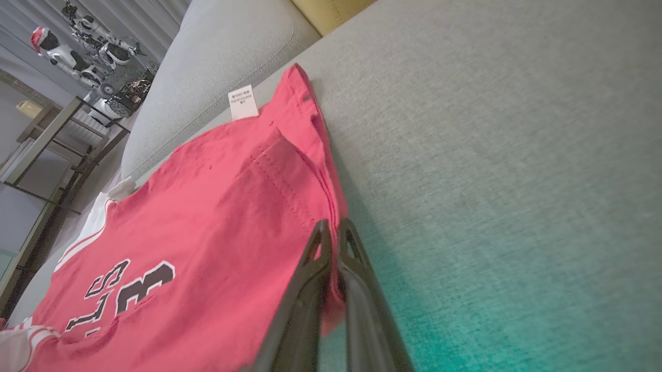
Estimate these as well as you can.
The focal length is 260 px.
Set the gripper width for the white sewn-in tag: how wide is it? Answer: I'd put it at 27 millimeters.
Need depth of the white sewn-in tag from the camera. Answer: About 247 millimeters from the camera.
